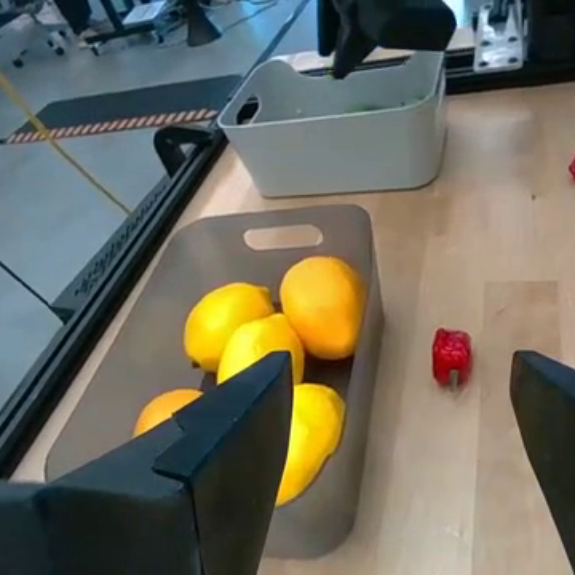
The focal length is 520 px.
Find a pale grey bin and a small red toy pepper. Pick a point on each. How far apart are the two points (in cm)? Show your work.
Pale grey bin: pixel (345, 134), depth ≈ 42.3 cm
Small red toy pepper: pixel (452, 342), depth ≈ 30.5 cm
Gap across the image ≈ 17.1 cm
Depth gap = 42.3 − 30.5 = 11.8 cm
Distance = √(gap across the image² + depth gap²) = √(17.1² + 11.8²) = 20.8 cm
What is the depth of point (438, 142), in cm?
45.0
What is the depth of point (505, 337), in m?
0.332
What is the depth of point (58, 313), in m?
0.898
